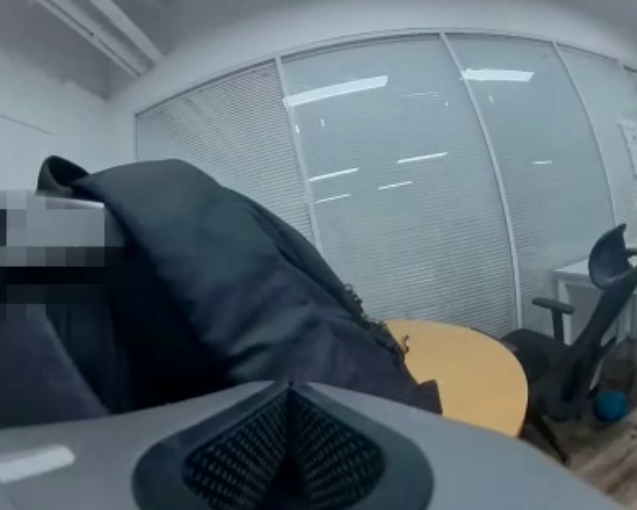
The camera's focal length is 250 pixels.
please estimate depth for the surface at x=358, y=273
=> about 4.3 feet
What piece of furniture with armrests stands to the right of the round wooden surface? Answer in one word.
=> Chair
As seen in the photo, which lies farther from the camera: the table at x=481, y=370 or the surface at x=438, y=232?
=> the surface at x=438, y=232
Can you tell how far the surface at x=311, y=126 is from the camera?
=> about 4.3 feet
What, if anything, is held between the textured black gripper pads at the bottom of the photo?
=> Nothing visible
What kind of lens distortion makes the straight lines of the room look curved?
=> Wide-angle (fisheye) distortion
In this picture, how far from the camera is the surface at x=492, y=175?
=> about 4.1 feet
